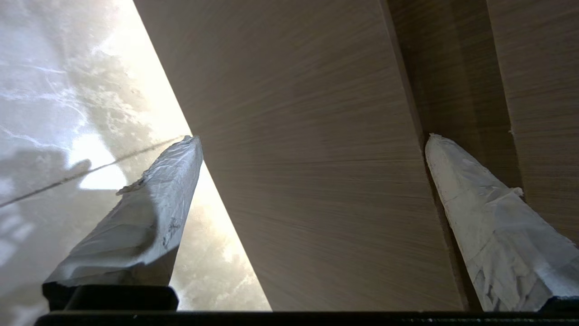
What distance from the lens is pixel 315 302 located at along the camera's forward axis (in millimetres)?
255

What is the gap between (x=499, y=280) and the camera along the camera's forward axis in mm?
74

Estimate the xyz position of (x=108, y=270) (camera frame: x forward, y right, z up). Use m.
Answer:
(0.065, -0.041, -0.024)

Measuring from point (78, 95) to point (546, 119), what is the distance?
0.540 metres

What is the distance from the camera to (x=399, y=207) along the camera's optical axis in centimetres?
13.3

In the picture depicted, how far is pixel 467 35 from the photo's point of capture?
0.094m

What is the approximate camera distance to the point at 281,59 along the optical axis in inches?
6.07

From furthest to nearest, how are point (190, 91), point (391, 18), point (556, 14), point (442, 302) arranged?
1. point (190, 91)
2. point (442, 302)
3. point (391, 18)
4. point (556, 14)

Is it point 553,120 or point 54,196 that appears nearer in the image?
point 553,120

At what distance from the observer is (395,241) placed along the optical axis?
0.145 metres

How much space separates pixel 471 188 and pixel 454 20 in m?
0.055

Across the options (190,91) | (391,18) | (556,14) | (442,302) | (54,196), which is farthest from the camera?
(54,196)

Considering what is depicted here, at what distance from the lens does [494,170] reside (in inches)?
4.05

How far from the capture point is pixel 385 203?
139 millimetres

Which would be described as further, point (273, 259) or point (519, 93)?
point (273, 259)

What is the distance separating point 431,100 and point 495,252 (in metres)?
0.060

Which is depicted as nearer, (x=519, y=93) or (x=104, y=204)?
(x=519, y=93)

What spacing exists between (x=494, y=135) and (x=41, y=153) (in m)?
0.530

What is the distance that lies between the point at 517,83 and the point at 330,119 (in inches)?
2.96

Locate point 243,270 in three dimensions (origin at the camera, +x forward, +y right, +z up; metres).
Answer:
(0.590, -0.096, -0.215)

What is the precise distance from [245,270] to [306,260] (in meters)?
0.401

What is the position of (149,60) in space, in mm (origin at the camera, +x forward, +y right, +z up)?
(498, -242, 177)

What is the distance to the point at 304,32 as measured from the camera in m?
0.134
